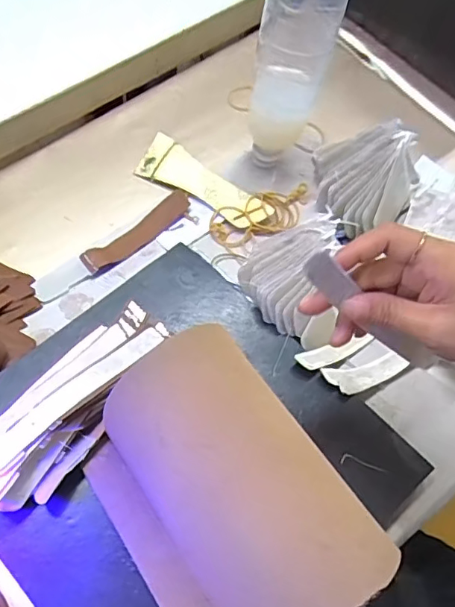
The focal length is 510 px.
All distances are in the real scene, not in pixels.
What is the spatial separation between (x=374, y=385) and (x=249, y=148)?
11.67 inches

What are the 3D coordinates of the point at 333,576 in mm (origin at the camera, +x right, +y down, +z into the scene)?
(56, 145, 256)

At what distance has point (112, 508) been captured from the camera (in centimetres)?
36.5

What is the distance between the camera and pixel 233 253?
538 mm

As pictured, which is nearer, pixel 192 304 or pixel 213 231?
pixel 192 304

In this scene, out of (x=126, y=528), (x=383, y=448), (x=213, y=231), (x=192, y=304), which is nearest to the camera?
(x=126, y=528)

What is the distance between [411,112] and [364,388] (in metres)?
0.384

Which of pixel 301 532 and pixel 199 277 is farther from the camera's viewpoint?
pixel 199 277

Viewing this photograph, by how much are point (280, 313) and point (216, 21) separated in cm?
38.4

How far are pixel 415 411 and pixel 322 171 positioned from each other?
270mm

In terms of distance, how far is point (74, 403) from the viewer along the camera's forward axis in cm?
36.1

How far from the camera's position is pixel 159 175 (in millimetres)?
574

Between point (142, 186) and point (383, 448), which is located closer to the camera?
point (383, 448)

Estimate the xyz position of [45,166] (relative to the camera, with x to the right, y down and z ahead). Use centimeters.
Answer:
(-19.7, -14.2, 56.2)

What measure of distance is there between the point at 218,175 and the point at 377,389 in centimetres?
27.6

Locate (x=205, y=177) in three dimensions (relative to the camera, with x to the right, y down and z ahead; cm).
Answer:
(-2.6, -12.6, 56.9)

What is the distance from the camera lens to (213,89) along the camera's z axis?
64.4 cm

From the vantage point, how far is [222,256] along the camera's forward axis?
0.533 m

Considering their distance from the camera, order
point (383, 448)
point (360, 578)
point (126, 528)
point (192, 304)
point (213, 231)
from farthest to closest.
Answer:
point (213, 231) > point (192, 304) > point (383, 448) > point (126, 528) > point (360, 578)

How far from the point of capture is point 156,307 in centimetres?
46.9

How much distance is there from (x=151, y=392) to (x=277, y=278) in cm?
20.9

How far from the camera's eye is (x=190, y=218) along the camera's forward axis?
0.550 meters

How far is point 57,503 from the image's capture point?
14.57 inches
